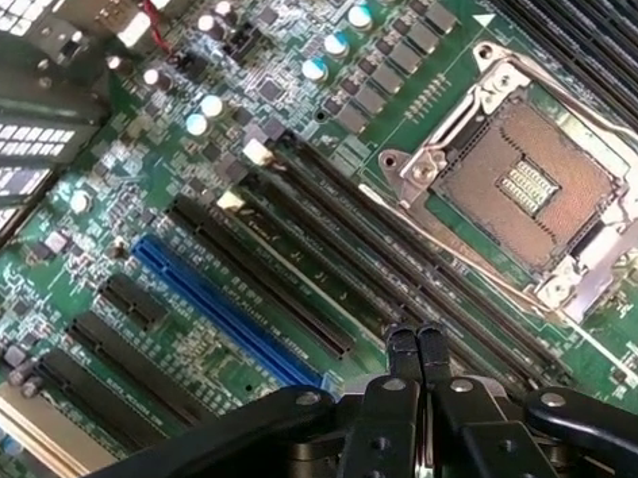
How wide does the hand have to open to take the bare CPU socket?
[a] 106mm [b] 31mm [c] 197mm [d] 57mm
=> [d] 57mm
